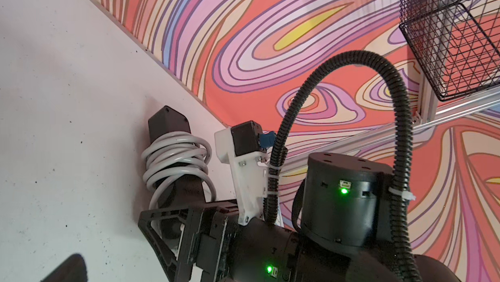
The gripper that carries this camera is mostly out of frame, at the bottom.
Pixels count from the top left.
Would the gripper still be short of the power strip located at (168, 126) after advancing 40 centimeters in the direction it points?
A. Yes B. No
B
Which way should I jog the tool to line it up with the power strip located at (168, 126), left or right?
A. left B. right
A
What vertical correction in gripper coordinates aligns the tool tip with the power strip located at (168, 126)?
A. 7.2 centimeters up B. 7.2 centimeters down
B
